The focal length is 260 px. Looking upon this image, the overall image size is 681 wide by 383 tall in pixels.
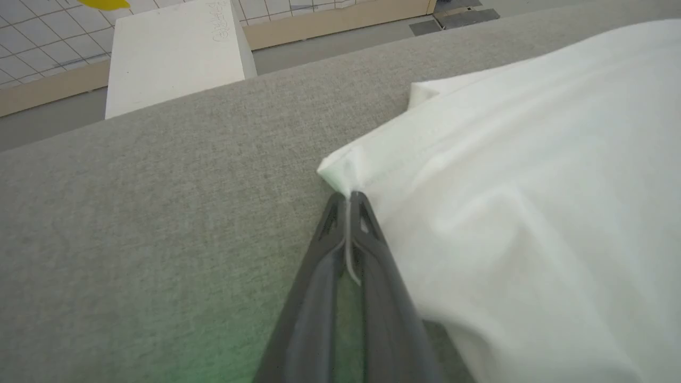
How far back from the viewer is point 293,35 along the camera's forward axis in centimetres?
62.8

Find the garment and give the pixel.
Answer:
(506,186)

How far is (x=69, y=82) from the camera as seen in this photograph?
1.932 ft

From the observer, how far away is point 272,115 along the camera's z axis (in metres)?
0.114

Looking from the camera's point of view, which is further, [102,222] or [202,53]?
[202,53]

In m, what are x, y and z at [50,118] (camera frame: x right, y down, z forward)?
(-0.684, -0.149, 0.576)

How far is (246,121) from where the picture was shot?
0.113m

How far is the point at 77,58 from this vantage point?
550 millimetres

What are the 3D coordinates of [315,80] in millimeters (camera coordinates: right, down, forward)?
(-12, -49, 125)

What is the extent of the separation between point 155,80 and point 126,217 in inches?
15.51

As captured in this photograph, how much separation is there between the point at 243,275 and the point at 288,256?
15 millimetres

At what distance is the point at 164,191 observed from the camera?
0.098 metres

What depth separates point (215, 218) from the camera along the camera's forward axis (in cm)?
9.2

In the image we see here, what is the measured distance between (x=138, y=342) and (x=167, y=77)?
43.7 centimetres

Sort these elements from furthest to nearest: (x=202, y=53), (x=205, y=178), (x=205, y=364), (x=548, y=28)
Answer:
1. (x=202, y=53)
2. (x=548, y=28)
3. (x=205, y=178)
4. (x=205, y=364)

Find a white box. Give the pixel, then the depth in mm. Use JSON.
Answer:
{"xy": [171, 53], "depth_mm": 422}

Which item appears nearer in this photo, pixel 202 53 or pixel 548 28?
pixel 548 28

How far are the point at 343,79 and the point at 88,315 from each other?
133 mm

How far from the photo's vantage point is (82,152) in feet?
0.360
